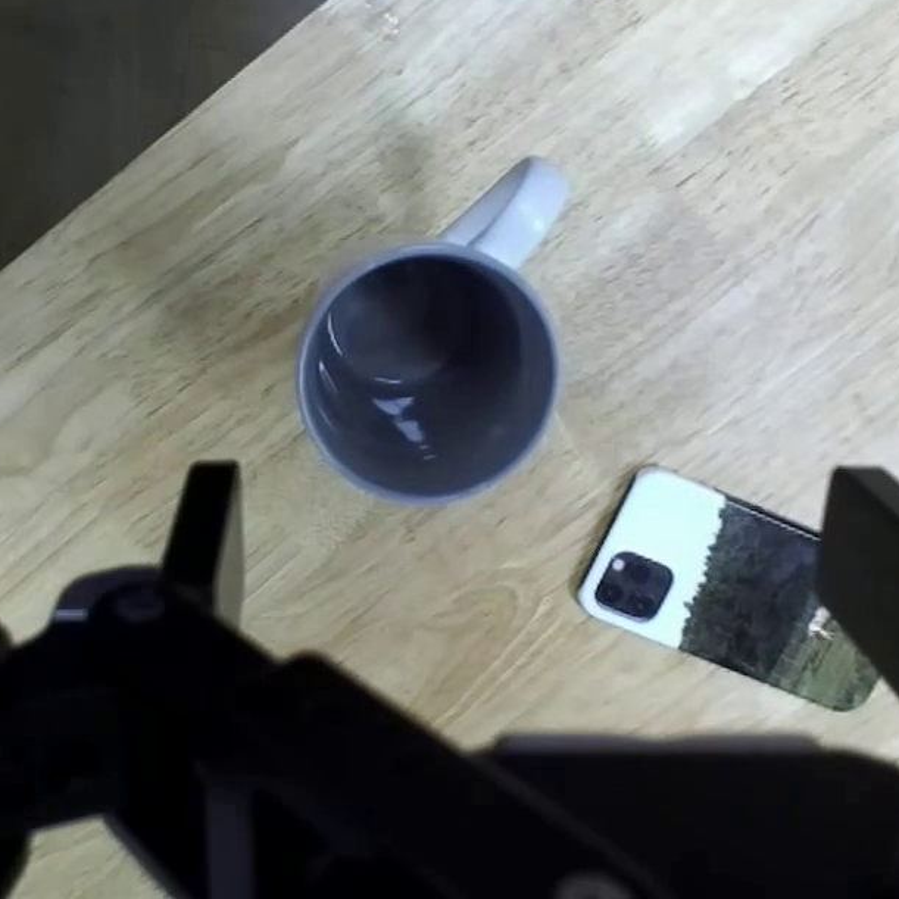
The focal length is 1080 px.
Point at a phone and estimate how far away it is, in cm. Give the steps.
Position in the image: (720, 589)
Edge pixels: (715, 663), (773, 514)
Span in pixels = √((773 - 715)² + (663 - 514)²) = 160 px
True span ≈ 7.5 cm
Depth = focal length × true span / span in pixels = 1080 × 7.5 / 160 = 50.6 cm
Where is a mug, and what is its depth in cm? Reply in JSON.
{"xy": [428, 372], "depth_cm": 46.5}
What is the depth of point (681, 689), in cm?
51.0
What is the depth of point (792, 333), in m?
0.473
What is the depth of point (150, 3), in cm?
109.3
